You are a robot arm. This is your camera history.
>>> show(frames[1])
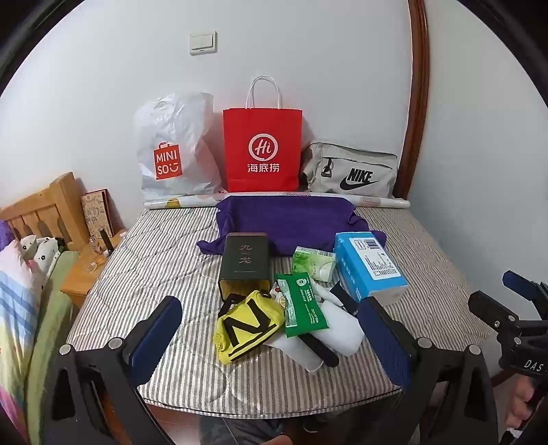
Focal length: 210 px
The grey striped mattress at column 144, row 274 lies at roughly 37.6 centimeters from the camera.
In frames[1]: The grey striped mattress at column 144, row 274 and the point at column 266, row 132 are 48.4 centimeters apart.
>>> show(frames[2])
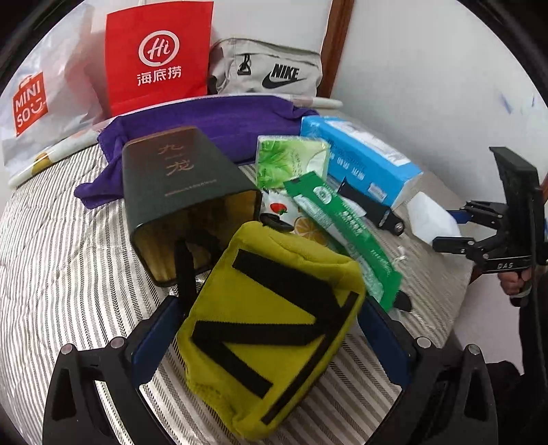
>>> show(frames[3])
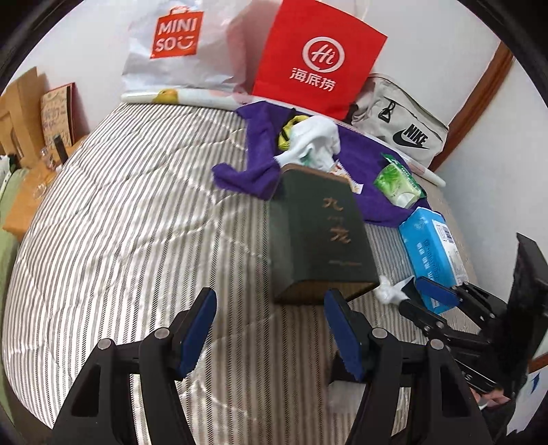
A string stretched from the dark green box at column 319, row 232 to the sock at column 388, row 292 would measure 12.6 centimeters.
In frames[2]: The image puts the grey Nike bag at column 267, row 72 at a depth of 39.5 centimeters.
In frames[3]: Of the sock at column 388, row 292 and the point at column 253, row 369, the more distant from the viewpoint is the sock at column 388, row 292.
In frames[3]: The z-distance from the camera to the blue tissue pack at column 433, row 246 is 22.8 centimeters.
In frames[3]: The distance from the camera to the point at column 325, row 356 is 16.8 centimeters.
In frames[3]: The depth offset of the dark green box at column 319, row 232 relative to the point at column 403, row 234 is -13.1 centimeters.
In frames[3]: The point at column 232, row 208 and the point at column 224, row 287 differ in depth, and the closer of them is the point at column 224, row 287.
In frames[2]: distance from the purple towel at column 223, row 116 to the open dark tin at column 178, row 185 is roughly 31.0 centimeters
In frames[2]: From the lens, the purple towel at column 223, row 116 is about 34.3 centimeters away.
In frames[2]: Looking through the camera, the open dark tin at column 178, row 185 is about 10.8 centimeters away.
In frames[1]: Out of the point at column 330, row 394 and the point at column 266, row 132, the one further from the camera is the point at column 266, row 132.
